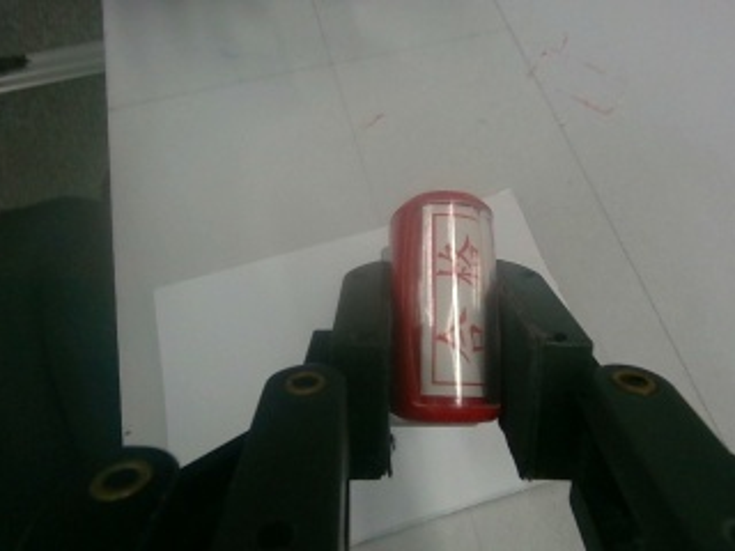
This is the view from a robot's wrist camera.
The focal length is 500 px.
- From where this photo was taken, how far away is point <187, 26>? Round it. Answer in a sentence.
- In camera coordinates, point <187, 26> has a depth of 10 inches.
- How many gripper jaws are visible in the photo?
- There are two gripper jaws visible.
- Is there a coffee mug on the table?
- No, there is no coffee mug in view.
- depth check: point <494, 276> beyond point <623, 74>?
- Nope.
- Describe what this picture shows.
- A black robotic gripper holds a small red cylinder with a white label bearing red characters, above a sheet of white paper on a light-coloured surface.
